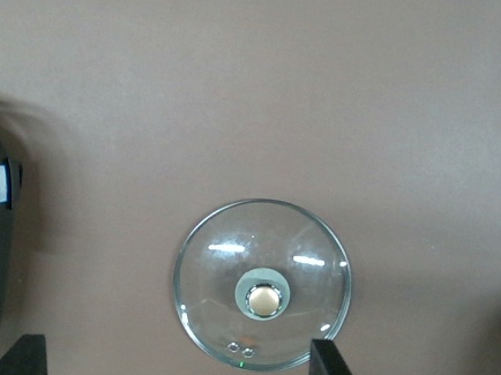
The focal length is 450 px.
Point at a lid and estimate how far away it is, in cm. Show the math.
Location: (263, 275)
Opposite edges: (174, 285), (350, 285)
Span in pixels = 350 − 174 = 176 px
True span ≈ 24.0 cm
Distance = focal length × true span ÷ span in pixels = 450 × 24.0 ÷ 176 = 61.4 cm
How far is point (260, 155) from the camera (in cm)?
60.1
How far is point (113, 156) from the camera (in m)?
0.61
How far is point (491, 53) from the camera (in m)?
0.57
